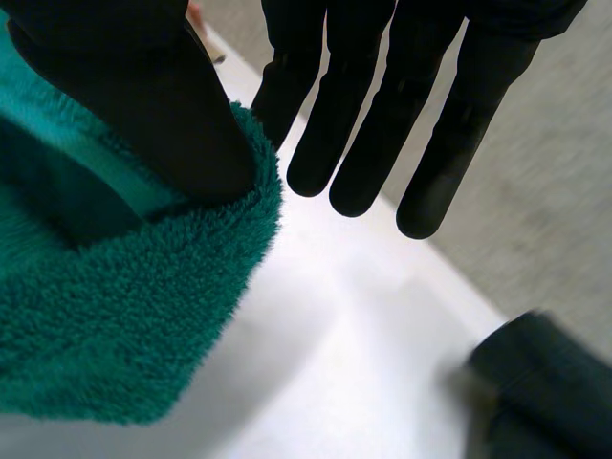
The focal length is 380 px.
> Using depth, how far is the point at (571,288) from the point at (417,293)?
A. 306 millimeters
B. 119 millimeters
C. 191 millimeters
A
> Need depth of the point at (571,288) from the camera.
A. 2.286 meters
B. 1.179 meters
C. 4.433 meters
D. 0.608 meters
D
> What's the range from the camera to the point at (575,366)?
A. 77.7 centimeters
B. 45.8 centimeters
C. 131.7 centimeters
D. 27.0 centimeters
D
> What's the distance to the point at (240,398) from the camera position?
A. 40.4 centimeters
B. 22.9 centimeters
B
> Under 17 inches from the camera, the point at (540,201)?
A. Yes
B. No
B
